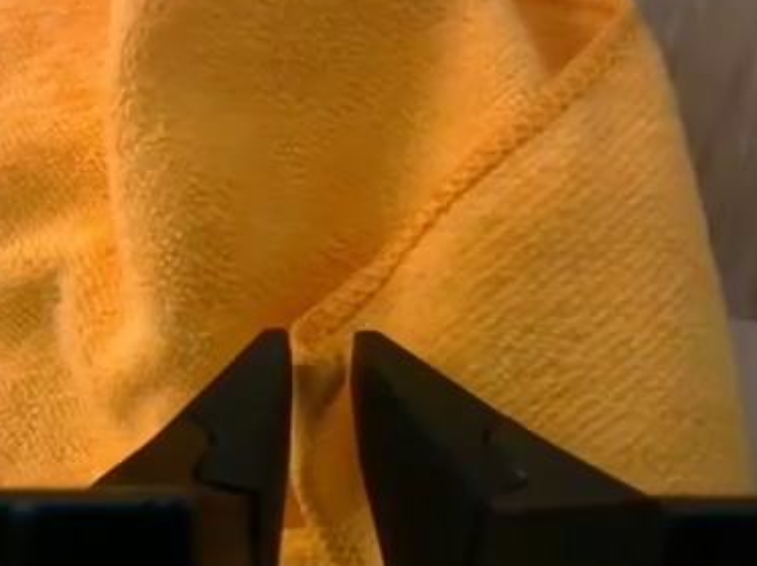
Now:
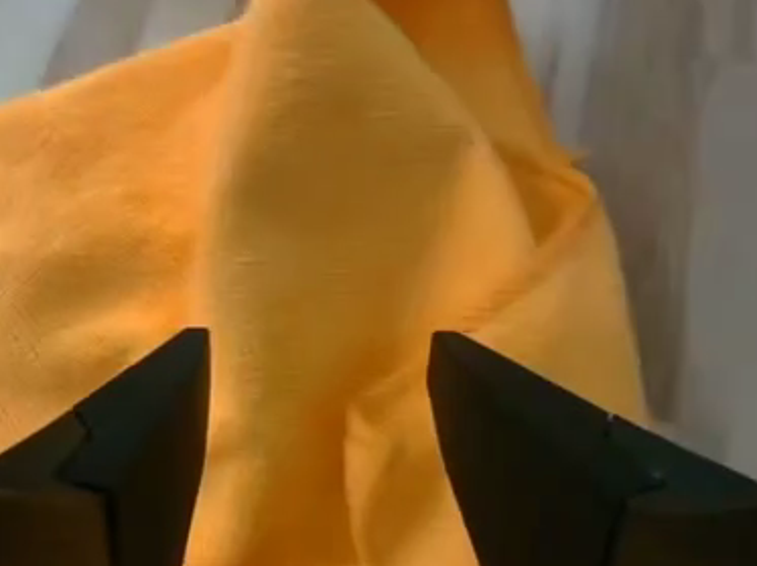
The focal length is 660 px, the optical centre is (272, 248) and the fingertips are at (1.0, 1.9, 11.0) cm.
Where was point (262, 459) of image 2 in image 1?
[190, 389]
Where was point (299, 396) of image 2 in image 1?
[237, 310]
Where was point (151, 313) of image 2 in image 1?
[84, 228]
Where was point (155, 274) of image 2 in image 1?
[88, 184]
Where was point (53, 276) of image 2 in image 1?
out of view
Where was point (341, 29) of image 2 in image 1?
out of view
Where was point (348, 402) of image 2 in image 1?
[299, 314]
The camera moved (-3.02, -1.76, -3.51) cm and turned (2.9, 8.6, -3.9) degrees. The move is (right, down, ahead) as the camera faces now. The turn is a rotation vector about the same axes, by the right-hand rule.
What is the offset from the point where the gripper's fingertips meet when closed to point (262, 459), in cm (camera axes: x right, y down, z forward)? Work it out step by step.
Same point in image 1: (190, 389)
Lens distortion: small
Without the rotation = (190, 389) rotated by (-2.9, -8.6, 3.9) degrees = (74, 420)
Parallax in x = 74 − 262 = -188 px
Pixels from centre = 74 − 272 = -198 px
Depth = (focal length × move right − pixels from centre × move ahead) ÷ parallax = (660 × (-3.02) − (-198) × (-3.51)) ÷ (-188) = (-1993.2 − 694.98) ÷ (-188) = -2688.18 ÷ (-188) = 14.3 cm
Right of the camera = (x − centre x) × depth ÷ focal length = (262 − 272) × 14.3 ÷ 660 = -0.2 cm
Down from the camera = (y − centre y) × depth ÷ focal length = (459 − 248) × 14.3 ÷ 660 = 4.6 cm
From the fingertips = (right, down, depth) − fingertips = (-0.2, 4.6, 14.3) − (1.0, 1.9, 11.0) = (-1.2, 2.7, 3.3) cm
Would closing now pinch that exact spot? no
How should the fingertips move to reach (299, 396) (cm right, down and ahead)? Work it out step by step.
Same point in image 1: (237, 310)
Lens distortion: small
Without the rotation = (237, 310) rotated by (-2.9, -8.6, 3.9) degrees = (130, 339)
Parallax in x = 130 − 299 = -169 px
Pixels from centre = 130 − 272 = -142 px
Depth = (focal length × move right − pixels from centre × move ahead) ÷ parallax = (660 × (-3.02) − (-142) × (-3.51)) ÷ (-169) = (-1993.2 − 498.42) ÷ (-169) = -2491.62 ÷ (-169) = 14.7 cm
Right of the camera = (x − centre x) × depth ÷ focal length = (299 − 272) × 14.7 ÷ 660 = 0.6 cm
Down from the camera = (y − centre y) × depth ÷ focal length = (396 − 248) × 14.7 ÷ 660 = 3.3 cm
From the fingertips = (right, down, depth) − fingertips = (0.6, 3.3, 14.7) − (1.0, 1.9, 11.0) = (-0.4, 1.4, 3.7) cm
Would closing now pinch that exact spot? no
